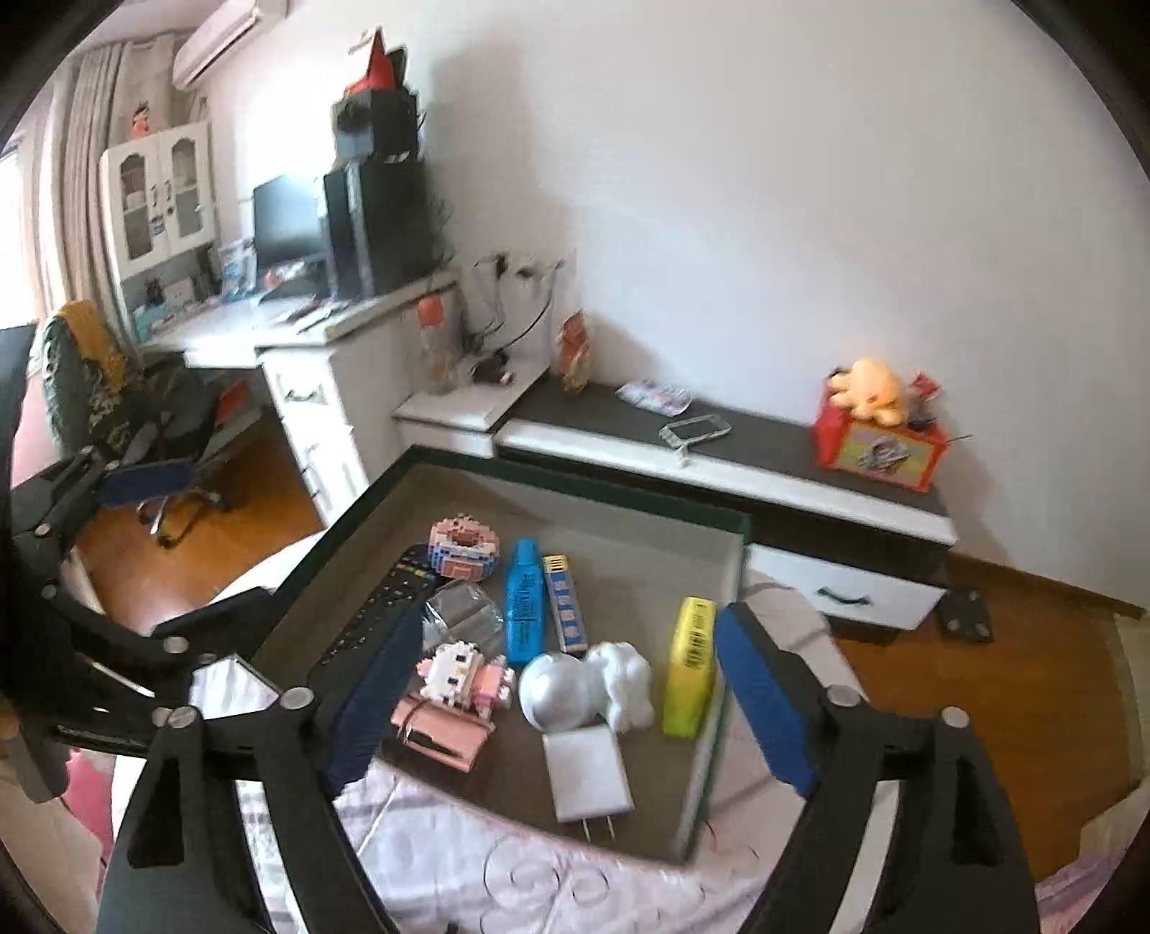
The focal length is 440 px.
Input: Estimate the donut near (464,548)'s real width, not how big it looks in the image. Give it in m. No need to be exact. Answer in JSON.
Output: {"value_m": 0.05}
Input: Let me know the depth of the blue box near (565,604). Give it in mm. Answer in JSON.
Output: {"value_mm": 275}
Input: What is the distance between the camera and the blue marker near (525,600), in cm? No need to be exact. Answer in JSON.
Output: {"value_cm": 28}
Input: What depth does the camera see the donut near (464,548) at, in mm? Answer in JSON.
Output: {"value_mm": 300}
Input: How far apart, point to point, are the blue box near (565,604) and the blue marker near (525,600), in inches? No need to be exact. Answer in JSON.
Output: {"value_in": 1}
